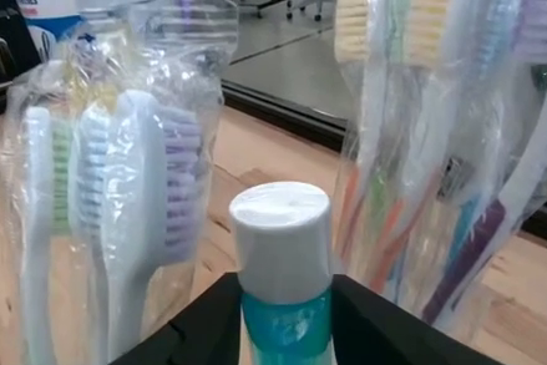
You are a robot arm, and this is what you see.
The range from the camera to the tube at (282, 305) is 9.2 cm.
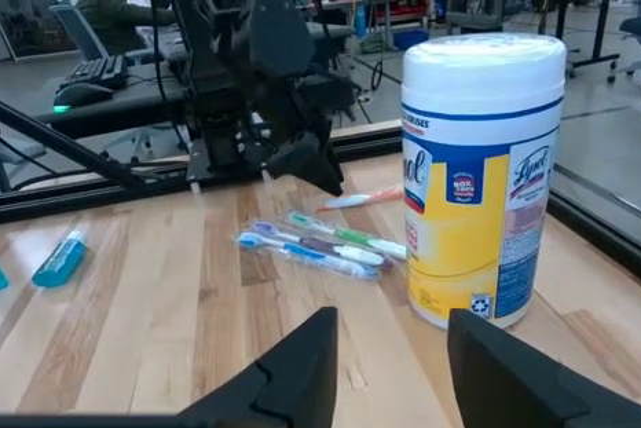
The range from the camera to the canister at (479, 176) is 29.2 cm.
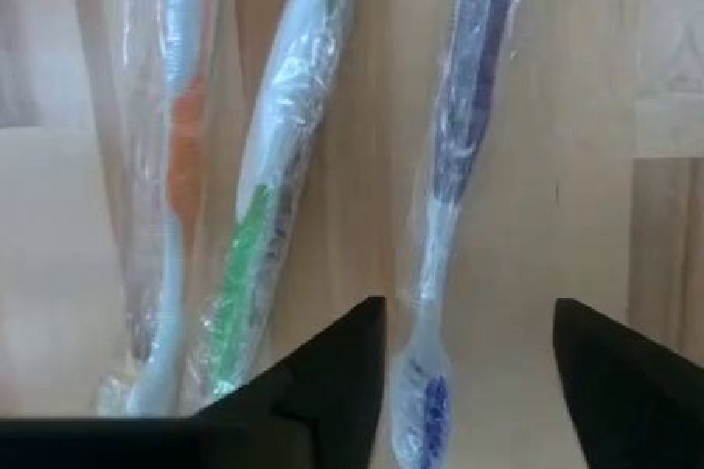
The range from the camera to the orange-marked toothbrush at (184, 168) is 12.6 cm.
